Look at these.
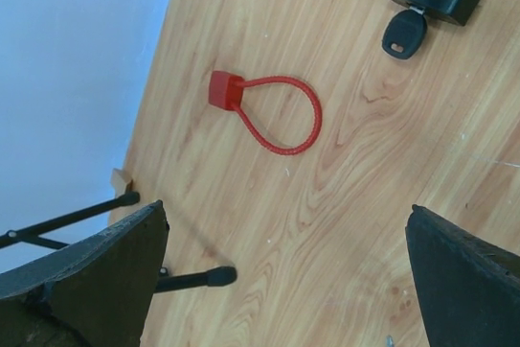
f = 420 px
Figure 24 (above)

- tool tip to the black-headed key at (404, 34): 15 cm.
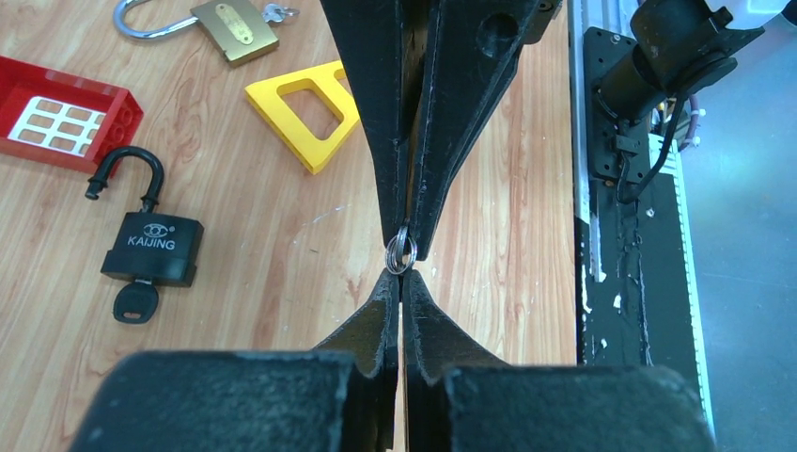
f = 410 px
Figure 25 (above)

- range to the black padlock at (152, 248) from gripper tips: 22 cm.
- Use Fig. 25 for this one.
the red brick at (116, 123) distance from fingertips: 29 cm.
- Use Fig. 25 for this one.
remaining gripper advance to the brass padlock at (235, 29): 29 cm.
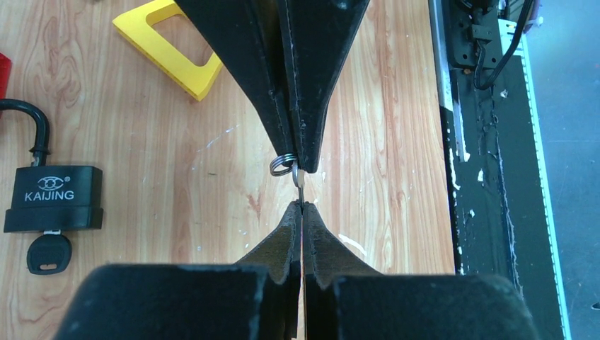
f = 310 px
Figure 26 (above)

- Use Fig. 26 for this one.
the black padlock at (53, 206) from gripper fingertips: 19 cm.
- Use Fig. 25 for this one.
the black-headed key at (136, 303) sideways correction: Left 19 cm.
